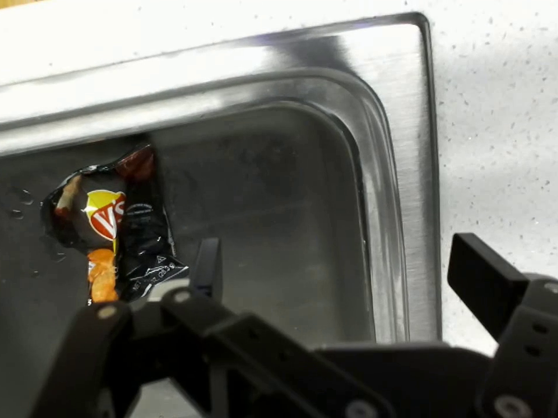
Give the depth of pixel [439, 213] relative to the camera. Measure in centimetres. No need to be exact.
30 centimetres
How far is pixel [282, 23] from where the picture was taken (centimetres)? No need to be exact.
24 centimetres
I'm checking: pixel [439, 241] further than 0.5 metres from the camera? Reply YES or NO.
NO
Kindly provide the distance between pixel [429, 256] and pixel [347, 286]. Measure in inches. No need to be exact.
3 inches
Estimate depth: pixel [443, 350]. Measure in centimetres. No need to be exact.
9 centimetres
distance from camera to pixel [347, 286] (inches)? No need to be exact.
15 inches
